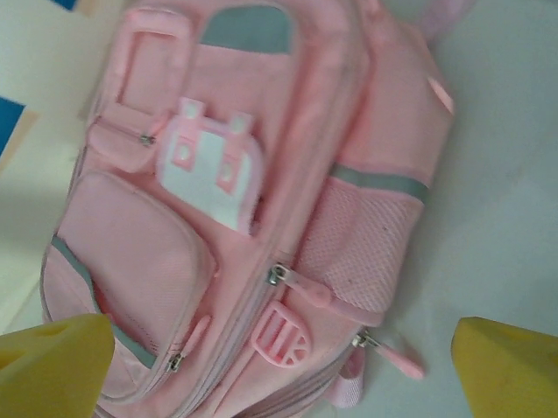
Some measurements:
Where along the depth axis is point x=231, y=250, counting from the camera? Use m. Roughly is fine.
~0.24 m.

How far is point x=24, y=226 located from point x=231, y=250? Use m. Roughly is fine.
~0.43 m.

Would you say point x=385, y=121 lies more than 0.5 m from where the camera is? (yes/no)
No.

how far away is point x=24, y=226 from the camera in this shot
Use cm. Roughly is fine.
~50 cm.

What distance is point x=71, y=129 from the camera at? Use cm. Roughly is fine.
~44 cm.

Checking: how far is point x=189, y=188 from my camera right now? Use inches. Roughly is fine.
~11 in.

